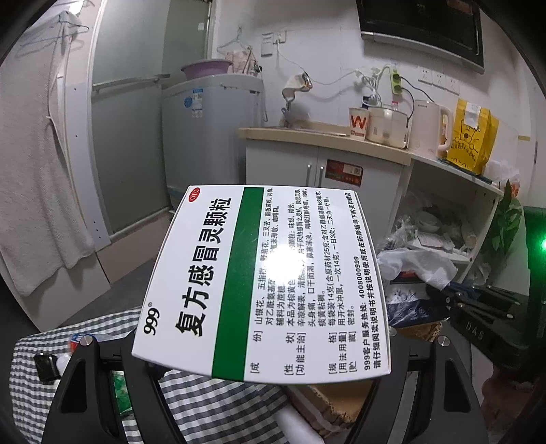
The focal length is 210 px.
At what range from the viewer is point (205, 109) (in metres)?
0.810

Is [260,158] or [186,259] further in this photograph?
[260,158]

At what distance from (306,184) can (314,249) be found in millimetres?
823

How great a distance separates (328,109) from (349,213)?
119.9 cm

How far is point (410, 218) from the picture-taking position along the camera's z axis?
2.384ft

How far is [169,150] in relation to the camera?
3.481 feet

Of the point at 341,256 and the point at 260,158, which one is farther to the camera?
the point at 260,158

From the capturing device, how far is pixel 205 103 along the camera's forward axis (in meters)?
0.797

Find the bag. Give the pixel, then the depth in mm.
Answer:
(424,264), 159 mm

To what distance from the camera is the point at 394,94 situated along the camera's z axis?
2.487 ft

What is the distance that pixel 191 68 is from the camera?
86.3cm

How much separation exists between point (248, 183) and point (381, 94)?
872 millimetres

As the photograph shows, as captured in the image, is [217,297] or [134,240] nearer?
[217,297]

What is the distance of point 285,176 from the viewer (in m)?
0.895

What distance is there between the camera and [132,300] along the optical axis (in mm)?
978

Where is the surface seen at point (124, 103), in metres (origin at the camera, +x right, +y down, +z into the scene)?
(-0.772, -0.715, 0.794)

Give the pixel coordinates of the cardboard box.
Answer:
(337, 400)

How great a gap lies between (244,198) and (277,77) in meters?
1.364

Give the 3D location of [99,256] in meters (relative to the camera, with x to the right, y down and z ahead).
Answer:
(-0.958, 0.127, 0.943)

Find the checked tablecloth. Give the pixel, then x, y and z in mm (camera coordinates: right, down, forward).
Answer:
(212, 402), at (-76, 241, 224)
